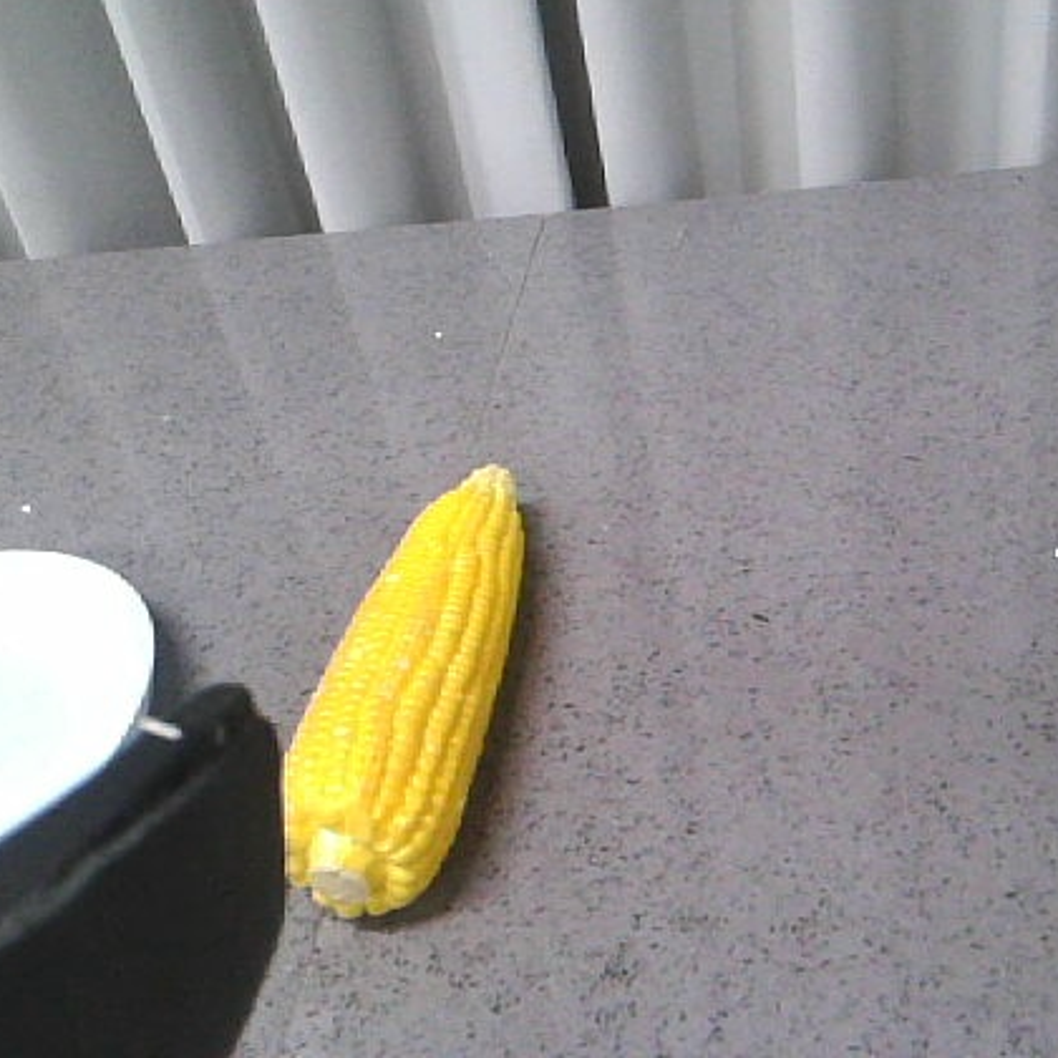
Find the depth of the corn. Round it. Write numbers in words.

thirty-three centimetres

Find the depth of the plate. Round it. Write numbers in words.

forty-five centimetres

Check whether the width of the corn is under 9.7 centimetres. (yes/no)

yes

